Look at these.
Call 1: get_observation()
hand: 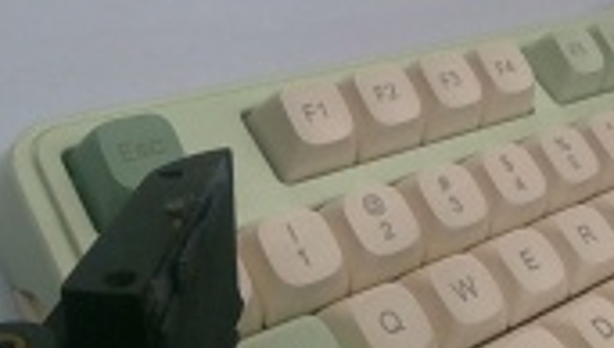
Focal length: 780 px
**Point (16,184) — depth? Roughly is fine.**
about 0.14 meters

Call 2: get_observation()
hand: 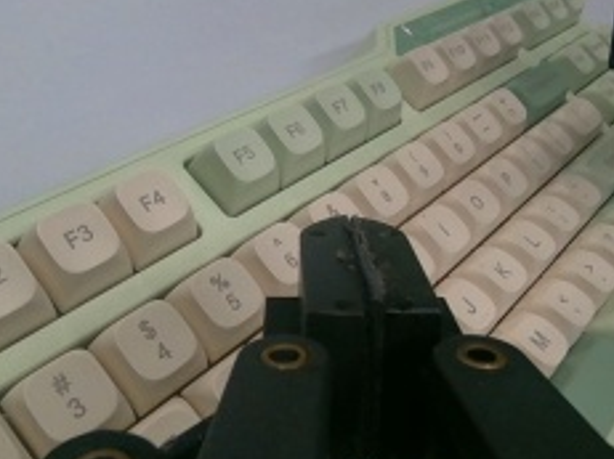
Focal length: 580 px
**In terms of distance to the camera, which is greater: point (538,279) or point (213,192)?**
point (538,279)

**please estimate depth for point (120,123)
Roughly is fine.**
about 0.19 meters

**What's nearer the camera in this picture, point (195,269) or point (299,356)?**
point (299,356)

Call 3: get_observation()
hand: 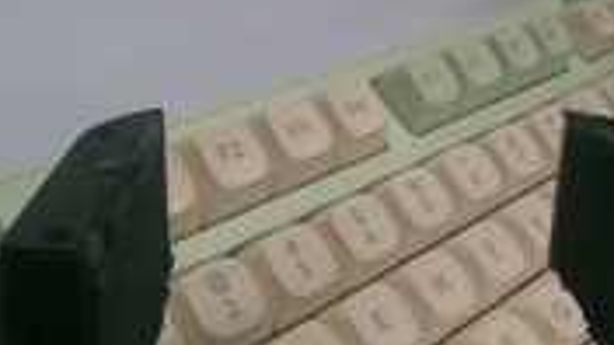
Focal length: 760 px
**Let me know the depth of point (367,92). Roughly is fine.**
about 0.19 meters

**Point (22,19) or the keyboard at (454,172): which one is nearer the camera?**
the keyboard at (454,172)

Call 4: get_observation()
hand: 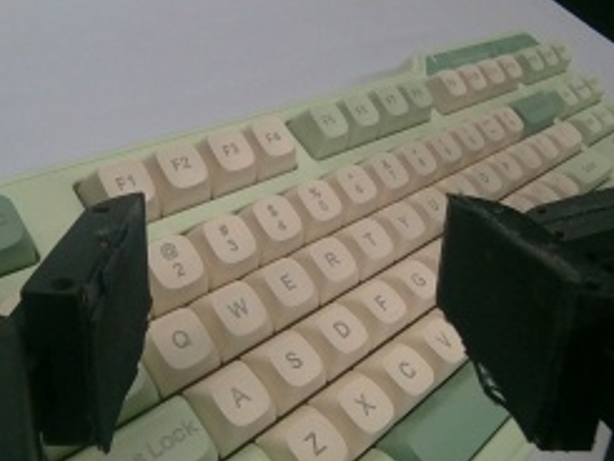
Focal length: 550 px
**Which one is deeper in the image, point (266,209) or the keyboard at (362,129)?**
the keyboard at (362,129)

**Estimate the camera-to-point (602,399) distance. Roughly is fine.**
about 0.08 meters

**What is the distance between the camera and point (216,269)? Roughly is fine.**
about 0.15 meters

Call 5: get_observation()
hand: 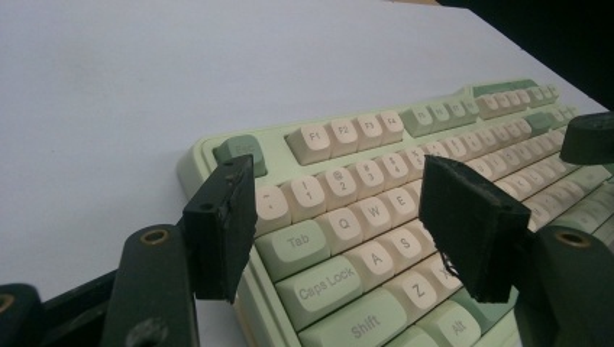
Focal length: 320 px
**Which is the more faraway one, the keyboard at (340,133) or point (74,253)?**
the keyboard at (340,133)

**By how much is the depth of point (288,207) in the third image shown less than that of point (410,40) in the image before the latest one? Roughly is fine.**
0.19 meters

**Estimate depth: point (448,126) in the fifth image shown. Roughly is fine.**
about 0.22 meters

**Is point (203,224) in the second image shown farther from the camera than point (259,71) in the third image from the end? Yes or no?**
no

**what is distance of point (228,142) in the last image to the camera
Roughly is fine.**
about 0.13 meters

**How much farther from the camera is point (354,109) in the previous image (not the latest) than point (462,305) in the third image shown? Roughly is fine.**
0.05 meters

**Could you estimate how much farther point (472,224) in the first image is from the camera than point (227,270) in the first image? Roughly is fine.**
about 0.06 meters

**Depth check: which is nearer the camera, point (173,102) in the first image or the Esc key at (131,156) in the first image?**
the Esc key at (131,156) in the first image

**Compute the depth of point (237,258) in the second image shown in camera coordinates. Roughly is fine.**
about 0.13 meters

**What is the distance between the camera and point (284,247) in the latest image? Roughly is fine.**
about 0.12 meters

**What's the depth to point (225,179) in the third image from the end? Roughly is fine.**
about 0.16 meters

